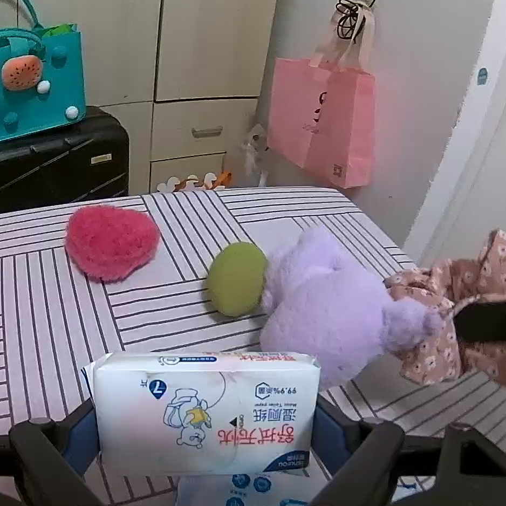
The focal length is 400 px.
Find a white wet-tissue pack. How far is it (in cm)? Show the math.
Pixel: (207, 405)
Edge pixels: (97, 415), (313, 414)
Span in the image = √((313 − 97)² + (415 − 414)²) = 216 px
True span ≈ 7.3 cm
Depth = focal length × true span ÷ span in the image = 400 × 7.3 ÷ 216 = 13.5 cm
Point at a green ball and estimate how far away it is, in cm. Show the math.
Pixel: (237, 279)
Edge pixels: (228, 316), (244, 241)
Span in the image = √((244 − 228)² + (316 − 241)²) = 77 px
True span ≈ 4.8 cm
Depth = focal length × true span ÷ span in the image = 400 × 4.8 ÷ 77 = 24.9 cm
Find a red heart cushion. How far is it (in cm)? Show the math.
Pixel: (113, 244)
Edge pixels: (65, 236), (155, 254)
Span in the image = √((155 − 65)² + (254 − 236)²) = 92 px
True span ≈ 6.4 cm
Depth = focal length × true span ÷ span in the image = 400 × 6.4 ÷ 92 = 27.8 cm
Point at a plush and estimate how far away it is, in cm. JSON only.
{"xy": [323, 308], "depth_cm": 18.4}
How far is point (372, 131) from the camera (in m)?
0.751
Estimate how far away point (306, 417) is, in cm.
13.1
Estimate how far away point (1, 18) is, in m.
0.628
